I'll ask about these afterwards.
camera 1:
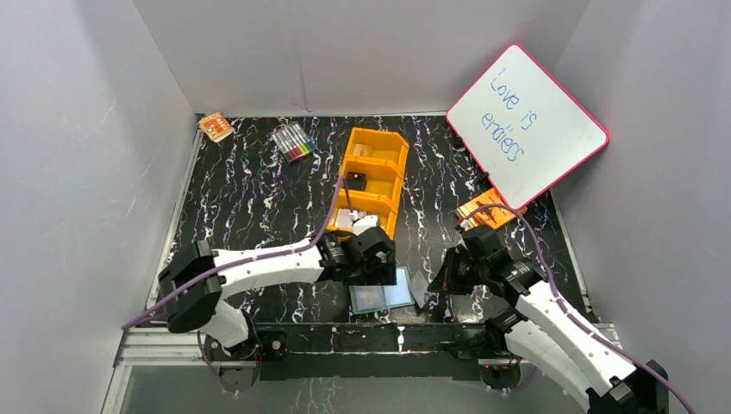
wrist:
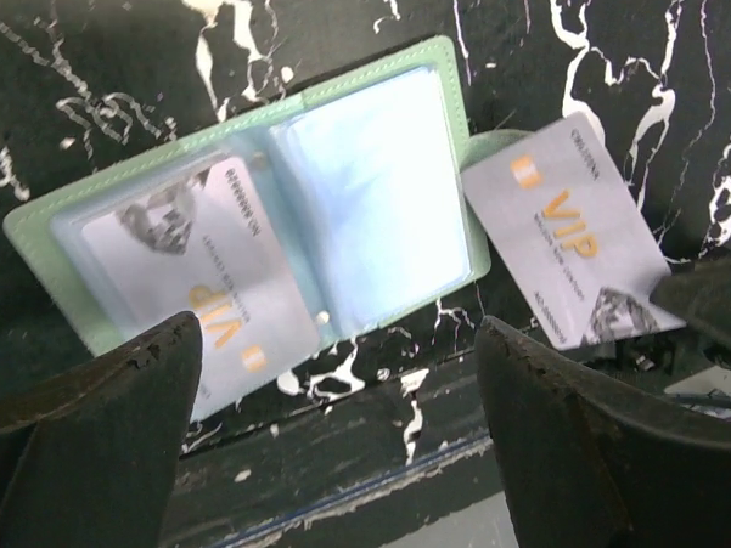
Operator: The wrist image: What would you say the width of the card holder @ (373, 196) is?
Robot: 9.6 centimeters.
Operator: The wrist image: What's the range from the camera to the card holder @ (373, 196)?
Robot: 19.4 centimeters.
